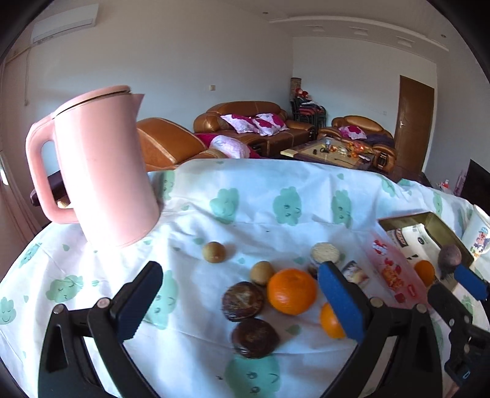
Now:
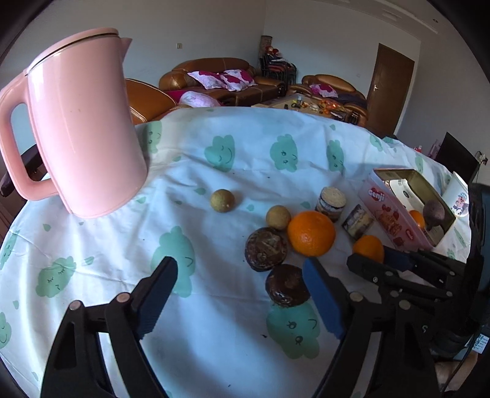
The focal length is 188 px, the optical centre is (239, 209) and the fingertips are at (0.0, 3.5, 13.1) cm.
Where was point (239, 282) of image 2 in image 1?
[211, 327]
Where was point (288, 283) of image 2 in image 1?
[250, 336]
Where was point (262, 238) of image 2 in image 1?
[237, 292]
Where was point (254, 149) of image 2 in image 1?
[257, 202]
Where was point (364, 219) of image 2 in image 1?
[355, 277]
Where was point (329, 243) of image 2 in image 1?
[306, 303]
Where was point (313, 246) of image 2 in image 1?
[287, 305]
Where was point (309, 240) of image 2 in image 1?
[283, 299]
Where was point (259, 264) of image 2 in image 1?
[230, 315]
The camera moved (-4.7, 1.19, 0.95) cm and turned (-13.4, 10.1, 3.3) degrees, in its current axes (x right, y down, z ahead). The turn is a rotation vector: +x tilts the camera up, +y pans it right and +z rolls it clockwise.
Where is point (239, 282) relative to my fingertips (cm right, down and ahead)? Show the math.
Same point in image 1: (211, 327)
Lens distortion: large, but it has little effect on this depth
With the camera's turn undone = (211, 327) rotated by (13.4, -10.1, -3.3) degrees = (186, 278)
Shift in x = 186 − 239 = -53 px
Pixels from centre = 186 − 239 = -53 px
Depth = (focal length × move right − pixels from centre × move ahead) / shift = (188 × (-4.7) − (-53) × 0.95) / (-53) = (-883.6 − (-50.35)) / (-53) = -833.25 / (-53) = 15.7 cm
Right of the camera ≈ 0.0 cm
Down from the camera ≈ 6.5 cm
From the fingertips = (right, down, depth) − fingertips = (0.0, 6.5, 15.7) − (0.0, 3.5, 13.1) = (0.0, 3.0, 2.6) cm
Between the fingers? no
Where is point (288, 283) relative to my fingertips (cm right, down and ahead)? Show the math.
Same point in image 1: (250, 336)
Lens distortion: large, but it has little effect on this depth
With the camera's turn undone = (250, 336) rotated by (13.4, -10.1, -3.3) degrees = (223, 280)
Shift in x = 223 − 288 = -65 px
Pixels from centre = 223 − 239 = -16 px
Depth = (focal length × move right − pixels from centre × move ahead) / shift = (188 × (-4.7) − (-16) × 0.95) / (-65) = (-883.6 − (-15.2)) / (-65) = -868.4 / (-65) = 13.4 cm
Right of the camera ≈ 3.8 cm
Down from the camera ≈ 5.7 cm
From the fingertips = (right, down, depth) − fingertips = (3.8, 5.7, 13.4) − (0.0, 3.5, 13.1) = (3.8, 2.2, 0.3) cm
Between the fingers? no
